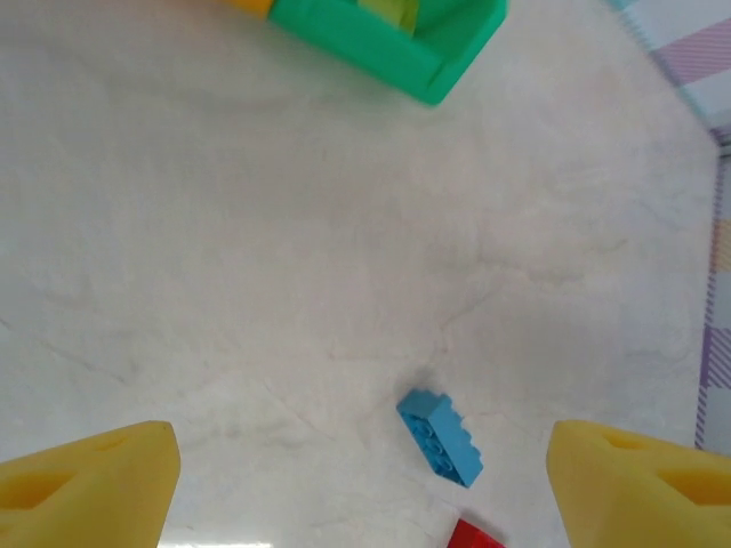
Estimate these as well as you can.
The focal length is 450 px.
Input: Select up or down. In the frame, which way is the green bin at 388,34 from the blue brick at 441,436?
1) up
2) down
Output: 1) up
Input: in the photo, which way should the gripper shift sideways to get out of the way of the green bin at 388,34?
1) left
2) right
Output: 1) left
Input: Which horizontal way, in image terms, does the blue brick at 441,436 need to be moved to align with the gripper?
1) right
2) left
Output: 2) left
